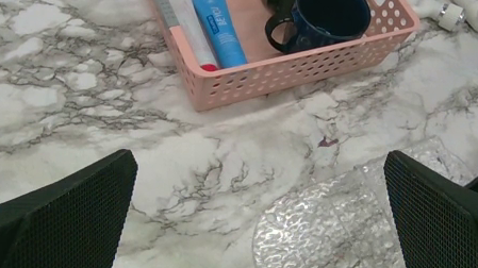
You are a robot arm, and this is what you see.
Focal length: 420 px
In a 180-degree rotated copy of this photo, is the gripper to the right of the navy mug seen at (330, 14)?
yes
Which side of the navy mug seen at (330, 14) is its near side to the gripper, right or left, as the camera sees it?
left
